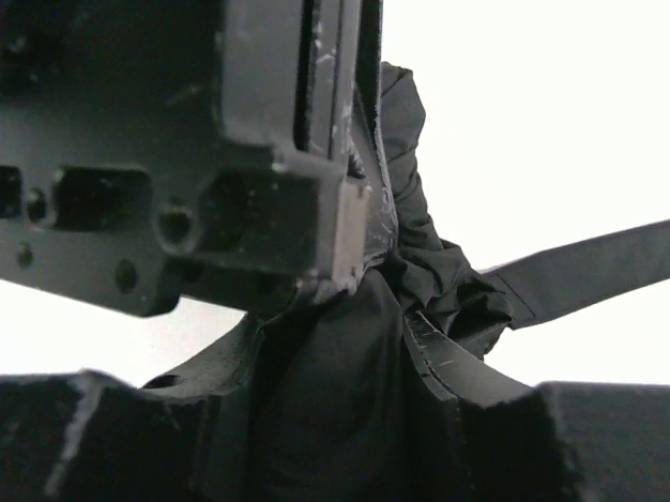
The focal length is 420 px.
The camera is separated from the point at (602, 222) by 200 mm.
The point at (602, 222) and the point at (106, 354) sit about 222 mm from each other.
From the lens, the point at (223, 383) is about 86 mm away.
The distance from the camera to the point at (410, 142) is 131 mm.
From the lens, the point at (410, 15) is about 169 mm away.
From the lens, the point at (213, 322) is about 154 mm away.
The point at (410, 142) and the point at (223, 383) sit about 89 mm from each other.
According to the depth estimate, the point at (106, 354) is 145 mm from the camera.
